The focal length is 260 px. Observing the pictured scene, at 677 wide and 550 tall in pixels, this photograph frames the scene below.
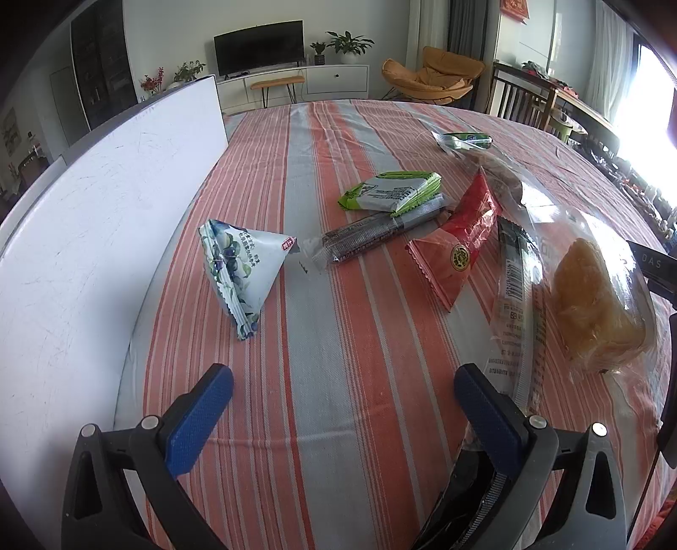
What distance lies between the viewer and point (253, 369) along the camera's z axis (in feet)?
0.376

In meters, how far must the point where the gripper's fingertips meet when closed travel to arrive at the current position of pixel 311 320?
0.025

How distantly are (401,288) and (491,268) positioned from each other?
6.7 centimetres

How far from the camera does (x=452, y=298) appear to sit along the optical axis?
0.130m

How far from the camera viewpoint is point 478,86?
1.570 meters

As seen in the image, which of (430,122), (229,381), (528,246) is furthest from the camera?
(430,122)

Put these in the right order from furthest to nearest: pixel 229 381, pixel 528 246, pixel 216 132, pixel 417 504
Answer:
pixel 216 132 > pixel 528 246 > pixel 229 381 > pixel 417 504

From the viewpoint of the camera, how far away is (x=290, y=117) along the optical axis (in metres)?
0.326

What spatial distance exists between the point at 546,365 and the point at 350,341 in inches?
4.51

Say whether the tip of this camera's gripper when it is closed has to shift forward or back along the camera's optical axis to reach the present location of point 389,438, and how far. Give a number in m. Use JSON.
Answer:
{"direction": "back", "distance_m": 0.034}

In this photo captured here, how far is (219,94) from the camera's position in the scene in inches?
69.69

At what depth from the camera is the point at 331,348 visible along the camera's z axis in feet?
0.398

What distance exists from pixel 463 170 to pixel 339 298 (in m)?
0.203

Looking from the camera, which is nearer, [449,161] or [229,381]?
[229,381]

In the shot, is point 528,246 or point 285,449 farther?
point 528,246

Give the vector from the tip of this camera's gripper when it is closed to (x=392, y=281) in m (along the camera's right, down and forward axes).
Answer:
(0.029, -0.040, 0.014)

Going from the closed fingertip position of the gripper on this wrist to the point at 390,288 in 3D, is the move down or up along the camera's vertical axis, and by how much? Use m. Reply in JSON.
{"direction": "up", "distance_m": 0.036}

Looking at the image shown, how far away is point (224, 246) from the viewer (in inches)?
4.06

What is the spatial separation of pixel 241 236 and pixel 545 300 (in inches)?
7.30

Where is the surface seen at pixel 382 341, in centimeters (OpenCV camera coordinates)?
(1.9, 2.5, 12.3)

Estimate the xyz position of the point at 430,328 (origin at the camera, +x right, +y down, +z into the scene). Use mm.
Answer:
(45, 20, 127)

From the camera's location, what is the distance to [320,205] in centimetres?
18.6

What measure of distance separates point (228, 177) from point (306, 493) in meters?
0.254

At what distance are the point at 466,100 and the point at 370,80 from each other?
0.961 metres

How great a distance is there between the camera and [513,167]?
251 mm

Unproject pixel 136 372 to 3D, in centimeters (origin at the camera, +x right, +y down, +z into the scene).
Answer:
(-11.7, 4.7, 10.8)
